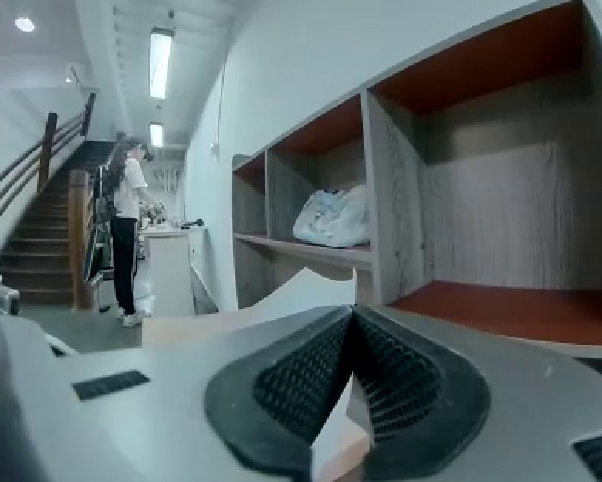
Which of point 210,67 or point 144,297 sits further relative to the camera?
point 144,297

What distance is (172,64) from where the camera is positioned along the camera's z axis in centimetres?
215.3

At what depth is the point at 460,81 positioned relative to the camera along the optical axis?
190 millimetres

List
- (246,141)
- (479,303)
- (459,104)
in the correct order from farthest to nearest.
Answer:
(246,141) → (459,104) → (479,303)

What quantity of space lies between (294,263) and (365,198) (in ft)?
1.375

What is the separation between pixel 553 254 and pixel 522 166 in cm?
11.6

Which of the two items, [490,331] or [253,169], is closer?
[490,331]

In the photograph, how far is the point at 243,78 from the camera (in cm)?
113.0

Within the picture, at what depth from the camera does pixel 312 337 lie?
0.088 metres

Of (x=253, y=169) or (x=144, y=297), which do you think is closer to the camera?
(x=253, y=169)

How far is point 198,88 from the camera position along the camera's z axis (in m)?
2.609

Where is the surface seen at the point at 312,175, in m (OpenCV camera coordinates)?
(0.026, -0.163, 0.568)

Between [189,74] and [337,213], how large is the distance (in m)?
3.131

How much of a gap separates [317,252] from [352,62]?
43.1 cm

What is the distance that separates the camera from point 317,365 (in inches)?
3.59

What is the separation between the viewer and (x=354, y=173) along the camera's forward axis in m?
0.460

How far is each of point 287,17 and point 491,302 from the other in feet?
3.546

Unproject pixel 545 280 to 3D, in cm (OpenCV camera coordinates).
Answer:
(28.5, 6.5, 19.0)

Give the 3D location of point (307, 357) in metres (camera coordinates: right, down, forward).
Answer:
(0.001, 0.044, 0.086)

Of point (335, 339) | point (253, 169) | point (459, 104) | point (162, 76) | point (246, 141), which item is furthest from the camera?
point (162, 76)

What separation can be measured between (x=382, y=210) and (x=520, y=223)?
7.12 inches

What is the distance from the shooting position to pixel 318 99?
0.548m

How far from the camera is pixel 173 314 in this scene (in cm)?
173.9
